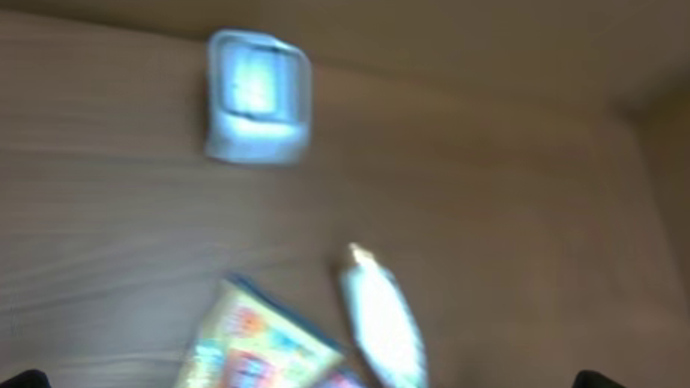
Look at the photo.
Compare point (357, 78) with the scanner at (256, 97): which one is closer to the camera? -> the scanner at (256, 97)
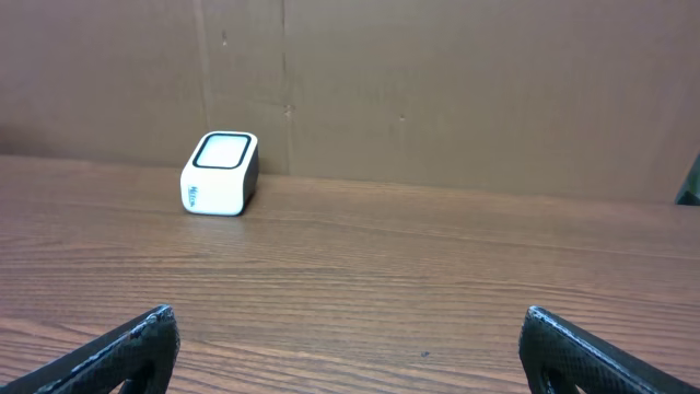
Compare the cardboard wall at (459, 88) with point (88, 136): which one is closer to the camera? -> the cardboard wall at (459, 88)
